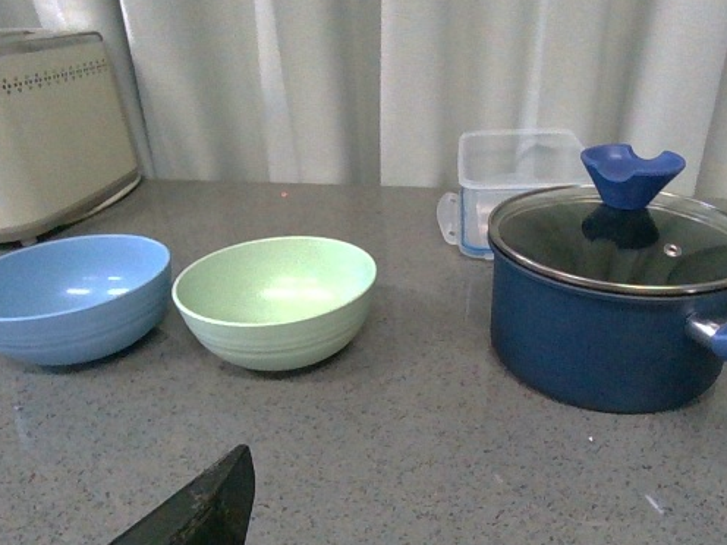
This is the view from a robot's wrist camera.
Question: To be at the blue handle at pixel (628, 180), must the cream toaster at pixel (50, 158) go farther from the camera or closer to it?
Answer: Closer

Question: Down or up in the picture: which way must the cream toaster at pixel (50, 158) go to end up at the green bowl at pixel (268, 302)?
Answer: Down

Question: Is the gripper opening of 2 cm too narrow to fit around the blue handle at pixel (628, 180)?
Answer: Yes

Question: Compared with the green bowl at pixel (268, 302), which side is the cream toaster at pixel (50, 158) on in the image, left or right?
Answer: Left

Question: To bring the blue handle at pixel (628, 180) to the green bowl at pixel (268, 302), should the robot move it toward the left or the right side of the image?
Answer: Left

